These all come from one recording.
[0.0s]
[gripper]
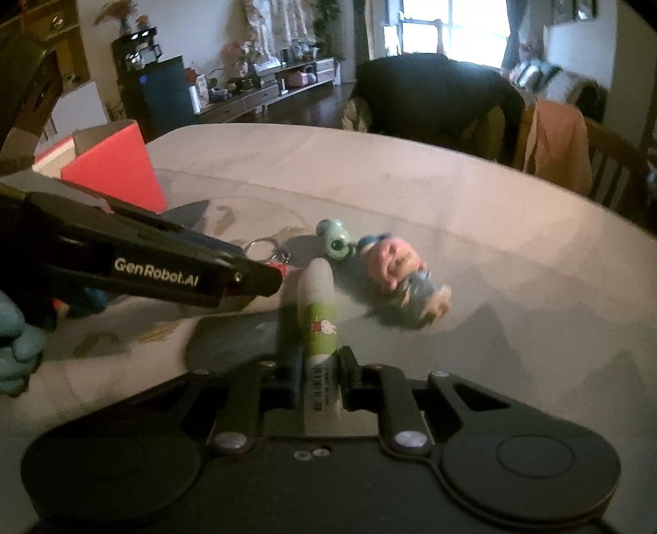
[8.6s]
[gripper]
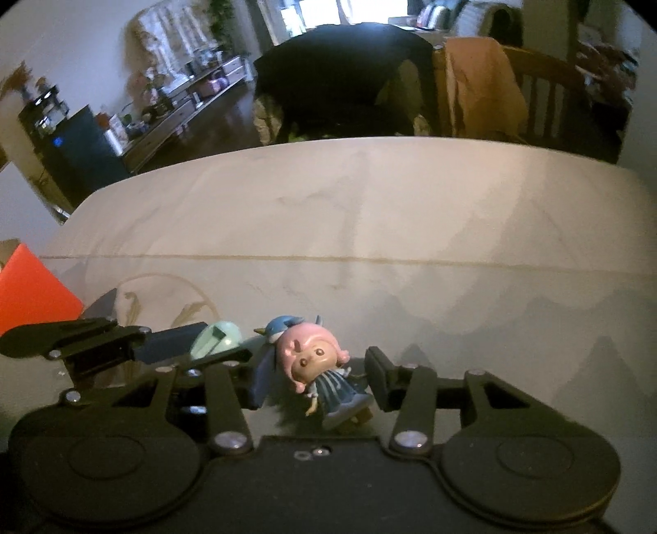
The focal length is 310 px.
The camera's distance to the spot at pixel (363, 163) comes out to 0.297 m.
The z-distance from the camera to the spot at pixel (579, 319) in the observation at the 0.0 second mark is 0.172 m.
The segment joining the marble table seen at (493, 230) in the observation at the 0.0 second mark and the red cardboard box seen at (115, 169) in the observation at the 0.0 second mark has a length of 0.365 m.
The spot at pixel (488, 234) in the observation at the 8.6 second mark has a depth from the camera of 0.209 m.
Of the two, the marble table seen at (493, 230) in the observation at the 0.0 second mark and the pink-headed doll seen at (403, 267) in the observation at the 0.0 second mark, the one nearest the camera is the pink-headed doll.
